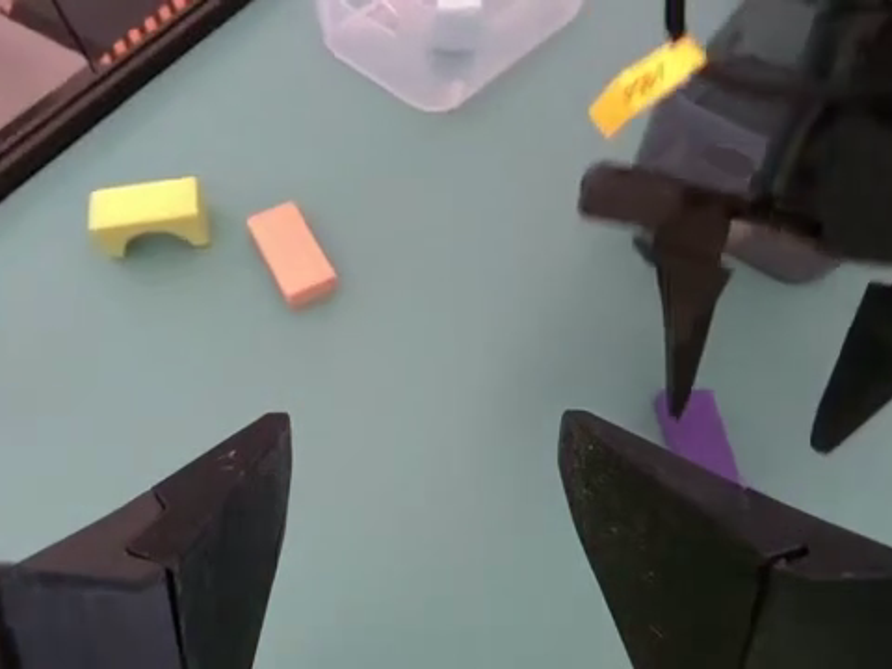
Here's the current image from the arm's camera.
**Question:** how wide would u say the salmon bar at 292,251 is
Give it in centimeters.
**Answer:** 3.1 centimeters

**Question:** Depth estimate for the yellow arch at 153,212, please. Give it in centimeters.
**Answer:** 33.3 centimeters

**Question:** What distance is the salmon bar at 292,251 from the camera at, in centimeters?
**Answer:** 33.6 centimeters

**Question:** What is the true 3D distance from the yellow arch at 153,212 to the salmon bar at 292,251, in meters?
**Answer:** 0.080 meters

